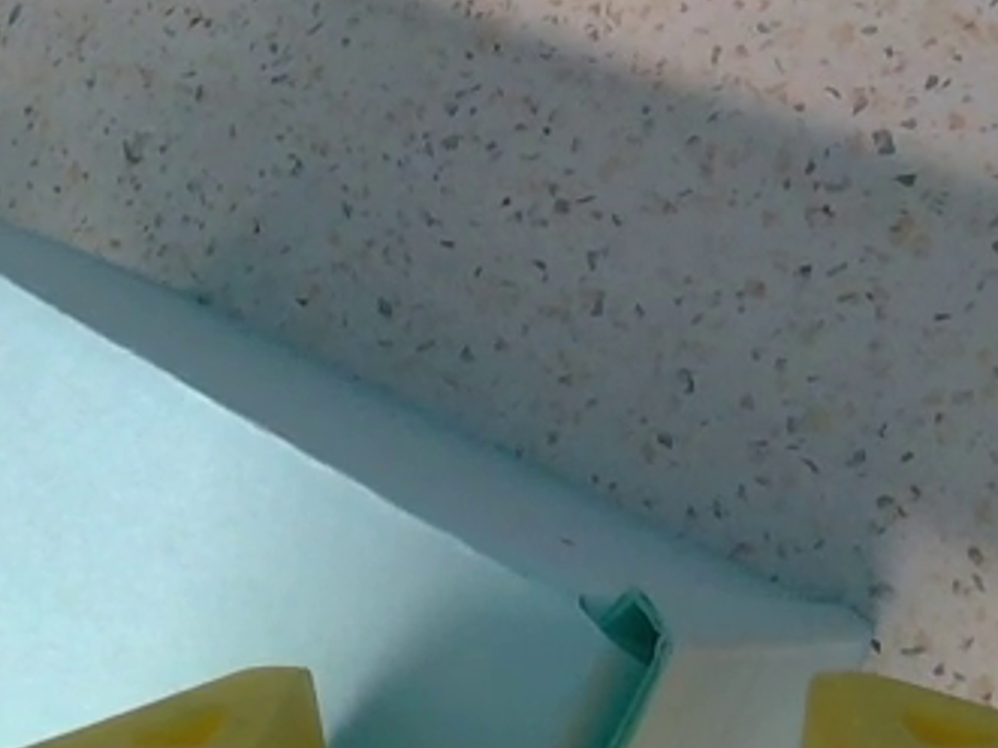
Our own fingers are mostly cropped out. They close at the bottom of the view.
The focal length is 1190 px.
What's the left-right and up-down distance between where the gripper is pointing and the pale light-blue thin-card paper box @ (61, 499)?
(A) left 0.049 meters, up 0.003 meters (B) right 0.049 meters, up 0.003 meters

(A) left 0.049 meters, up 0.003 meters

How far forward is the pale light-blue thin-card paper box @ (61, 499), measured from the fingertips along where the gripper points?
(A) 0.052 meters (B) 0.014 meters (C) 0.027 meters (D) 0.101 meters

(C) 0.027 meters

